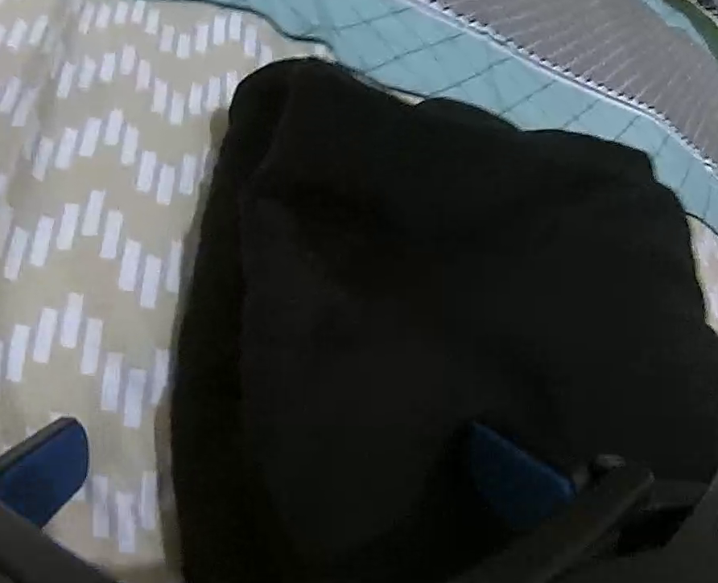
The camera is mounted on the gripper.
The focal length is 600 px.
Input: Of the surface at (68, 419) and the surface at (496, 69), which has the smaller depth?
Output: When the surface at (68, 419) and the surface at (496, 69) are compared by distance to the camera, the closer is the surface at (68, 419).
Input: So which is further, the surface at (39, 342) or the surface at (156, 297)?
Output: From the camera's viewpoint, the farther of the surface at (39, 342) and the surface at (156, 297) is the surface at (156, 297).
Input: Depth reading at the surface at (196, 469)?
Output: Measured from the camera, the surface at (196, 469) is 131 mm away.
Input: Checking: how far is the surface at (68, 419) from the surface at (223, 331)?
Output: Measured in 3D, the distance from the surface at (68, 419) to the surface at (223, 331) is 45 mm.
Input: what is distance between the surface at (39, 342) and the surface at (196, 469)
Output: The vector from the surface at (39, 342) to the surface at (196, 469) has a length of 50 mm.
